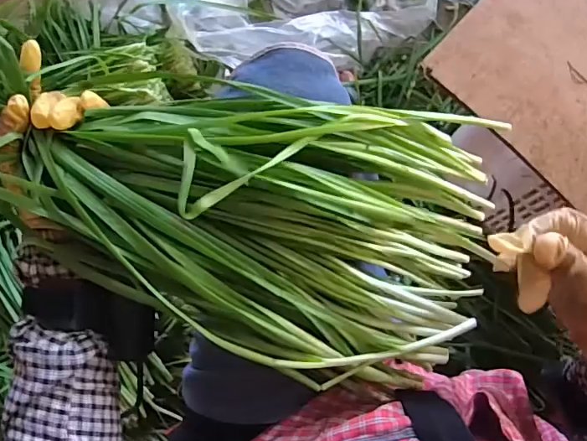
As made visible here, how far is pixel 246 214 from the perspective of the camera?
13.20 inches

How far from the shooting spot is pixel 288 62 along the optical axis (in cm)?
38.1

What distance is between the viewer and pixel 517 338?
66.5cm

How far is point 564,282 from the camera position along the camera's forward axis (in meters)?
0.310

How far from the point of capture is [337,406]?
15.07 inches

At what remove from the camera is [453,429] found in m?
0.300

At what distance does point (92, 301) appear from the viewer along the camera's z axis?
1.148ft

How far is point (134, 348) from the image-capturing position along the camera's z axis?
1.168 feet

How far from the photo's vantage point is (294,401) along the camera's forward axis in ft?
1.257
